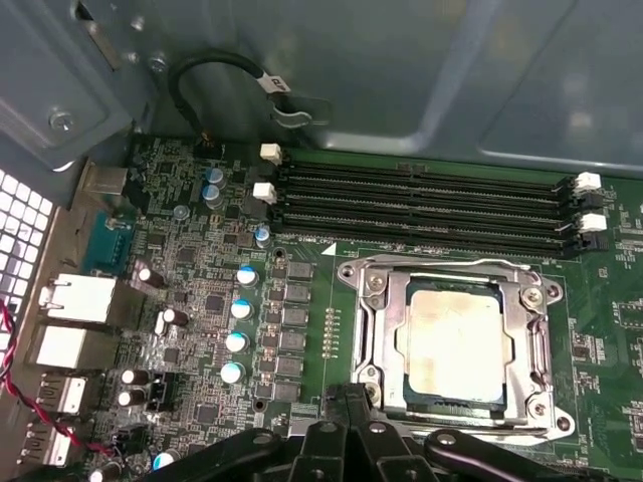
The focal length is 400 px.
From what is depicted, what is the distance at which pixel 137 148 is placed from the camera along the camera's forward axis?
0.201 metres

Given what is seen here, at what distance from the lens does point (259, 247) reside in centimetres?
18.6

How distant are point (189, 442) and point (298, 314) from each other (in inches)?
2.66

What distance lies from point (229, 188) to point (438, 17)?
0.381 ft

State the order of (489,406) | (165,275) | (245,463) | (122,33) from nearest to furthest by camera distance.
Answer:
(245,463), (122,33), (489,406), (165,275)

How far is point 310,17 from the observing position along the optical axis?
0.134 metres

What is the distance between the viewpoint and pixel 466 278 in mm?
177

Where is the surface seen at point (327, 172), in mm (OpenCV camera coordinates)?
(4, -36, 195)

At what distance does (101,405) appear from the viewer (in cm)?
16.3

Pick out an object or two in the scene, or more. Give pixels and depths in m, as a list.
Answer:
- motherboard (201, 301): 0.178 m
- metal-framed socket (451, 346): 0.165 m

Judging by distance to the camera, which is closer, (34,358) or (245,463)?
(245,463)

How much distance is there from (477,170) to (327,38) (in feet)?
0.334

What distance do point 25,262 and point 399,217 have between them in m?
0.151

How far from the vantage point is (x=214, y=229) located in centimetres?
18.9

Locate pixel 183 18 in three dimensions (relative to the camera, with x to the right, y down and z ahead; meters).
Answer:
(-0.047, -0.078, 0.136)

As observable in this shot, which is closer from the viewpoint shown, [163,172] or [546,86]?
[546,86]

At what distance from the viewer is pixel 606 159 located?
0.625 ft

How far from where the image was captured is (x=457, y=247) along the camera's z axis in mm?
186
